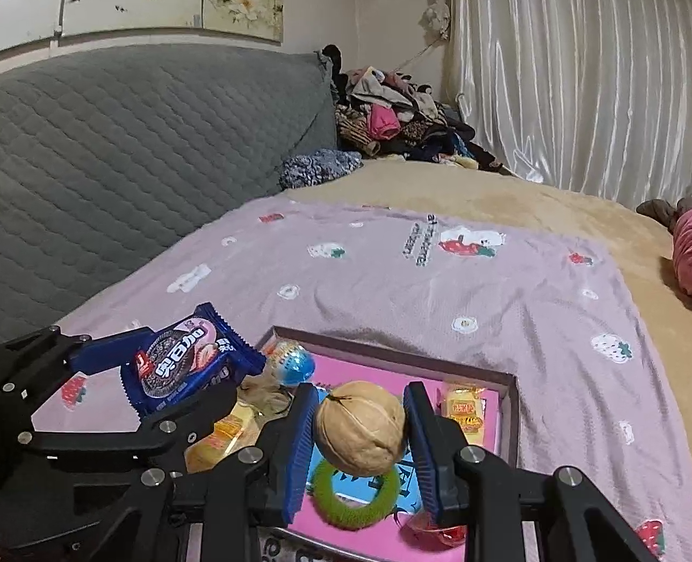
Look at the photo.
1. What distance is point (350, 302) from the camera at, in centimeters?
Maybe 48.0 cm.
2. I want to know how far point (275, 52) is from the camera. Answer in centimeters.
Maybe 126.0 cm.
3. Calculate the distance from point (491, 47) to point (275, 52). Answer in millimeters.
My estimate is 1483 mm.
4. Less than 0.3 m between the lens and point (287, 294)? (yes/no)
No.
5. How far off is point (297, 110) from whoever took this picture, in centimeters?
About 124.9 cm.
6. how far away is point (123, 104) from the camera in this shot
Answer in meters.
Roughly 0.583 m.
